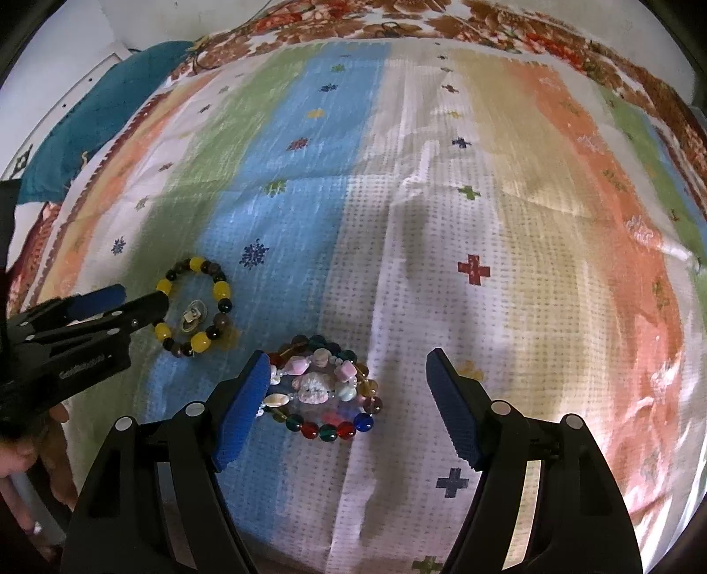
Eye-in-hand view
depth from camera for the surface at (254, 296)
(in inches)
6 inches.
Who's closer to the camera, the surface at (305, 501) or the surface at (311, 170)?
The surface at (305, 501).
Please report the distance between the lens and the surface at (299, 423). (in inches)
5 inches.
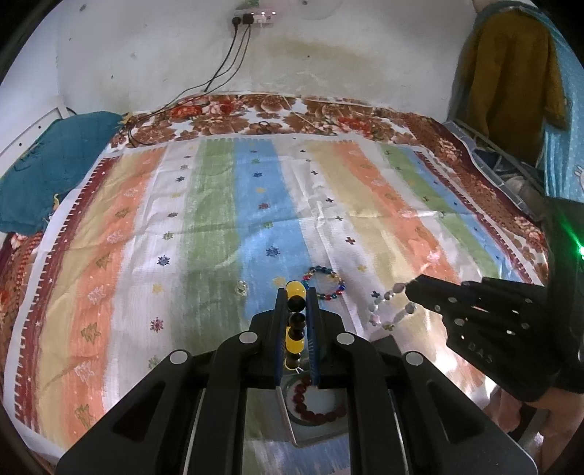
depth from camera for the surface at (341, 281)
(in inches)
13 inches.
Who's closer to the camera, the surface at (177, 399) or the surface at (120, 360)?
The surface at (177, 399).
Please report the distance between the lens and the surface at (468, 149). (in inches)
34 inches.
